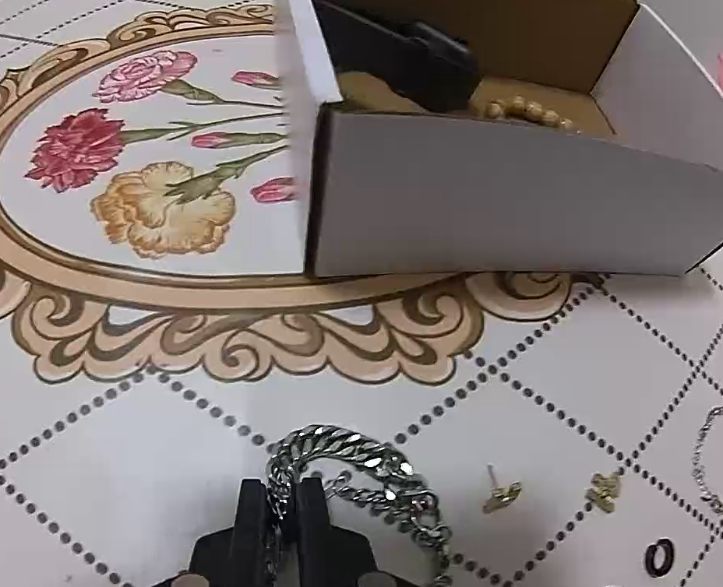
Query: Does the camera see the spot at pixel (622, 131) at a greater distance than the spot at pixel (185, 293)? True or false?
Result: True.
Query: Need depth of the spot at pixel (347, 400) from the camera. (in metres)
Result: 0.138 m.
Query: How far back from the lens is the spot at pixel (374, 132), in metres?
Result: 0.100 m.
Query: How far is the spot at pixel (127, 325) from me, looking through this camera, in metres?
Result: 0.137 m.
